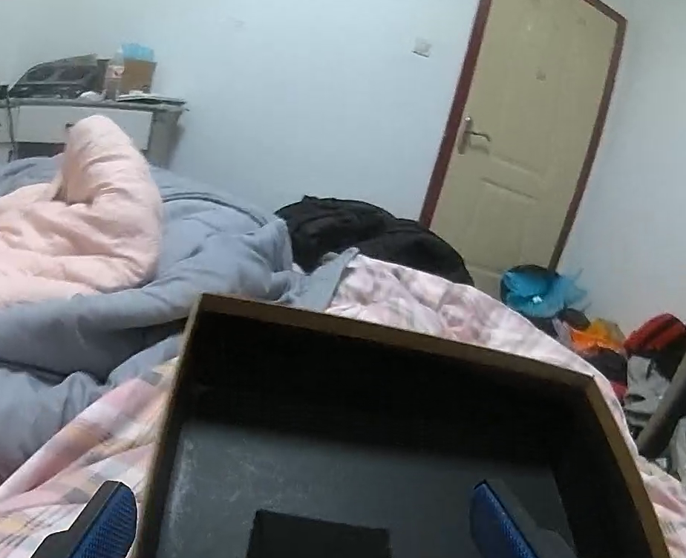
- pixel [557, 51] distance from lens (feet): 6.7
- pixel [474, 184] distance from lens (feet): 7.5
- pixel [526, 419] distance from lens (feet): 1.1
- pixel [293, 221] distance from lens (feet): 3.5
- pixel [560, 304] distance from lens (feet): 7.0
- pixel [129, 75] distance from lens (feet): 5.3
- distance pixel [505, 284] to pixel [293, 221] (feet): 4.7
- camera depth of pixel [505, 284] (feet): 7.1
